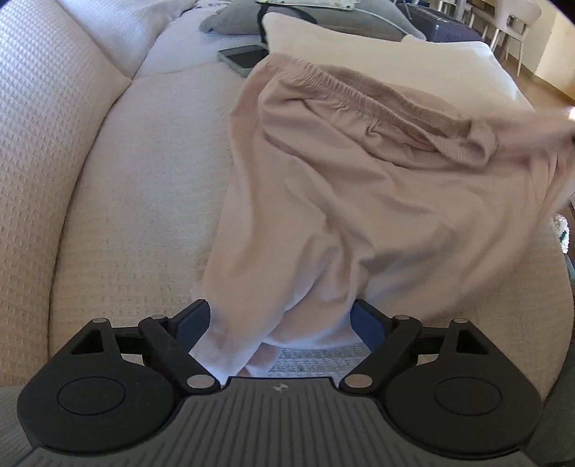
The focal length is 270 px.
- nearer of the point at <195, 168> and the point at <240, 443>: the point at <240, 443>
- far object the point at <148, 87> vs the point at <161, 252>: the point at <148, 87>
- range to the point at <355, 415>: 4.8 cm
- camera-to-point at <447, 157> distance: 18.3 cm
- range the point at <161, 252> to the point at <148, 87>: 26.0 cm
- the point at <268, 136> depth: 19.8 cm
